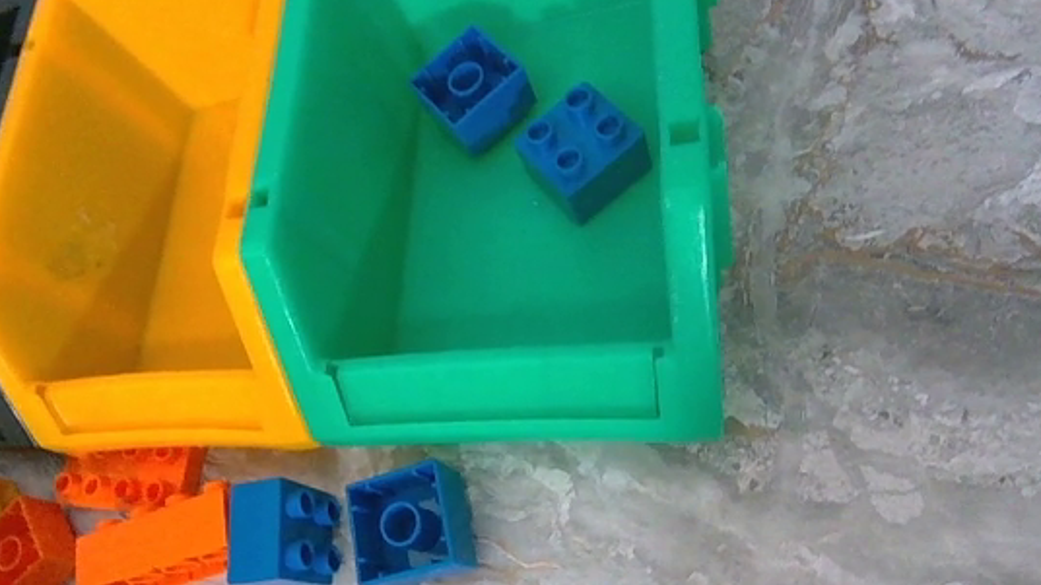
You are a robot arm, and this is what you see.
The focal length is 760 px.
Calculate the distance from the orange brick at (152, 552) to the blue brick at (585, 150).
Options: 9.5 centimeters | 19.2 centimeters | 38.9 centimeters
19.2 centimeters
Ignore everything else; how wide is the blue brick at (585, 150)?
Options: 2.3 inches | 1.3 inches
1.3 inches
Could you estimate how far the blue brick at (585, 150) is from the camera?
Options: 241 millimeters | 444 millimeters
241 millimeters
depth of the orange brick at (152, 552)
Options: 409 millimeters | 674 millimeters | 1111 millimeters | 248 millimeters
248 millimeters
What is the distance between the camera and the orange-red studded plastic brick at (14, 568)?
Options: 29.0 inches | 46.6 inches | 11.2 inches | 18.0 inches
11.2 inches
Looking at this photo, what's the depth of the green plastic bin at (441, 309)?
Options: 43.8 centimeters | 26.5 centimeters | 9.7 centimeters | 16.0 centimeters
26.5 centimeters
